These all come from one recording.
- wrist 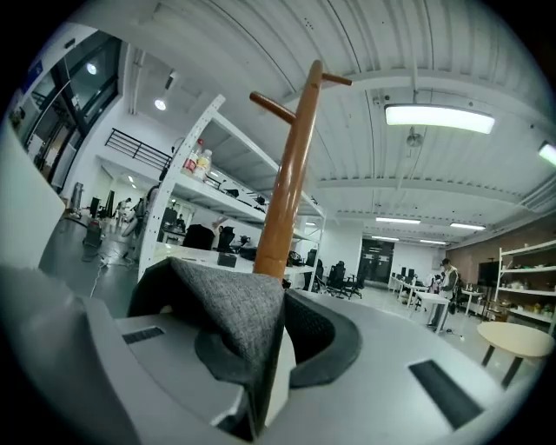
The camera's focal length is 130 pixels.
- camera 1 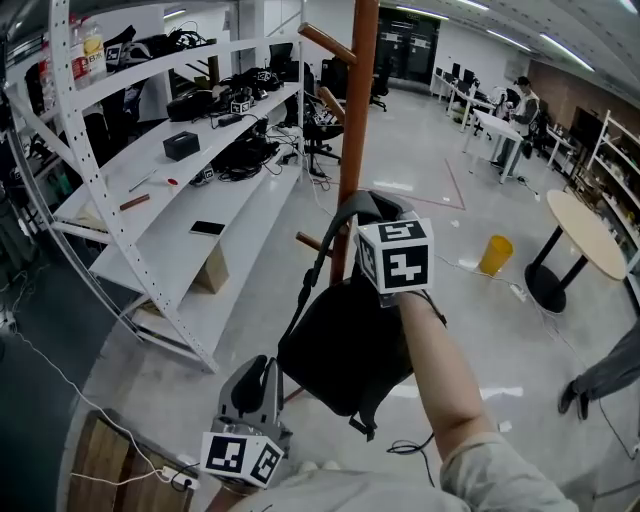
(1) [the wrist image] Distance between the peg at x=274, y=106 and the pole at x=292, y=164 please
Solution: about 4.5 in
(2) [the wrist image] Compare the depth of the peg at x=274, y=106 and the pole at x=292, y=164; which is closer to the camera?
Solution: the pole
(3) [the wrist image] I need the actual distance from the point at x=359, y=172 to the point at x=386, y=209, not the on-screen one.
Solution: about 76.2 in
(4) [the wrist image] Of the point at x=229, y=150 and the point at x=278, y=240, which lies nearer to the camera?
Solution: the point at x=278, y=240
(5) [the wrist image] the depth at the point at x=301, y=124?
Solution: about 5.5 in
